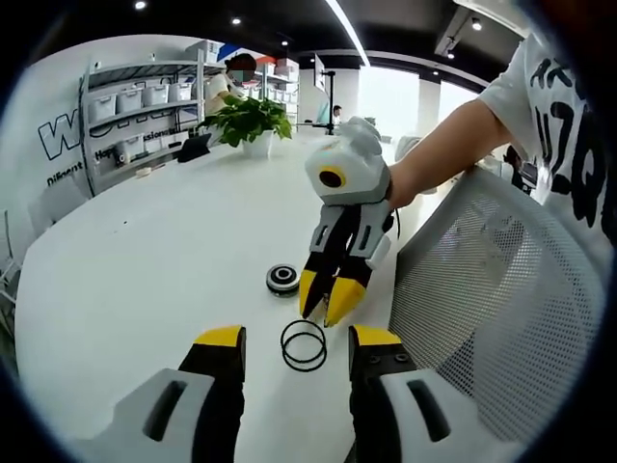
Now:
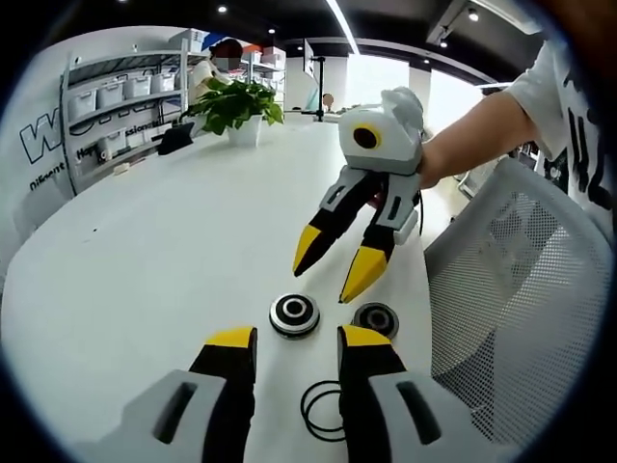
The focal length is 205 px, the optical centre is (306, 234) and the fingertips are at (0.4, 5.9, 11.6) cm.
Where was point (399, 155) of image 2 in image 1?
[364, 187]
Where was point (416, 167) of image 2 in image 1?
[385, 192]
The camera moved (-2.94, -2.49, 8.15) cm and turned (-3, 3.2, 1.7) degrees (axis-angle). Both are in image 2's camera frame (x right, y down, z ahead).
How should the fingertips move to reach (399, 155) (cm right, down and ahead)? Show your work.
In image 1: (364, 187)
Lens distortion: too large to triangulate
Depth by eye ≈ 16.0 cm
Right of the camera ≈ 8.3 cm
Down from the camera ≈ -7.1 cm
Offset = (right, down, depth) - fingertips = (8.3, -7.1, 16.0) - (0.4, 5.9, 11.6) = (7.9, -13.0, 4.4) cm
Would the fingertips close on that exact spot? no
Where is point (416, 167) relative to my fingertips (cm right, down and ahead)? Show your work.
In image 1: (385, 192)
Lens distortion: too large to triangulate
Depth by eye ≈ 18.1 cm
Right of the camera ≈ 11.4 cm
Down from the camera ≈ -6.9 cm
Offset = (right, down, depth) - fingertips = (11.4, -6.9, 18.1) - (0.4, 5.9, 11.6) = (11.0, -12.8, 6.5) cm
Would the fingertips close on that exact spot? no
